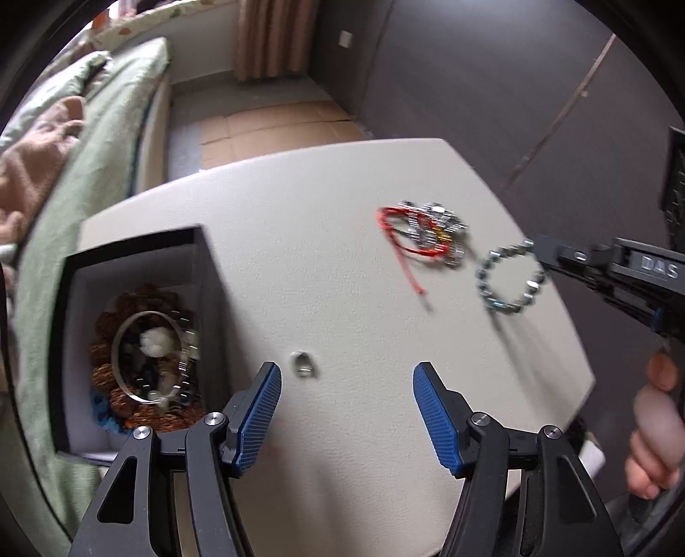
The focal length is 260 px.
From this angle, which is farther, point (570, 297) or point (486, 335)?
point (570, 297)

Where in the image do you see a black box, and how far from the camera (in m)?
(128,334), 0.110 m

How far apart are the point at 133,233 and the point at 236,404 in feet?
0.614

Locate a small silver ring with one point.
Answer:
(305,364)

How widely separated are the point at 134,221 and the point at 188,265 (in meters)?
0.107

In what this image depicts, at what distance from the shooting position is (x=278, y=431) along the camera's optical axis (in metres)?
0.138

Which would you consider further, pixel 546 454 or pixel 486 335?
pixel 486 335

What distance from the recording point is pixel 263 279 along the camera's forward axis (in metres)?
0.174

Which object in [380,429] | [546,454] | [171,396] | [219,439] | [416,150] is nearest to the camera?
[546,454]

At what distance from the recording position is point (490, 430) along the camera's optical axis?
0.202 ft

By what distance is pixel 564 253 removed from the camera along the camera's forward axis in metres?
0.117

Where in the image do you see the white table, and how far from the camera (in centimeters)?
(342, 257), 19.3 centimeters

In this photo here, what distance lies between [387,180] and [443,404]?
0.718ft

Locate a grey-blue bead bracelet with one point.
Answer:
(509, 276)

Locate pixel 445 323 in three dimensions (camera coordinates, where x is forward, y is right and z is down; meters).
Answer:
(0.188, 0.076, 0.019)

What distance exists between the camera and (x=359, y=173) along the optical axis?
0.766ft

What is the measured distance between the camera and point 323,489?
127 mm

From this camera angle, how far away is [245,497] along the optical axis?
0.378 ft

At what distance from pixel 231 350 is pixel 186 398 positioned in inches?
1.82

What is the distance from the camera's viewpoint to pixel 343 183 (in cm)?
22.4

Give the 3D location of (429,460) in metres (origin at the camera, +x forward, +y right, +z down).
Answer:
(0.144, 0.056, 0.107)
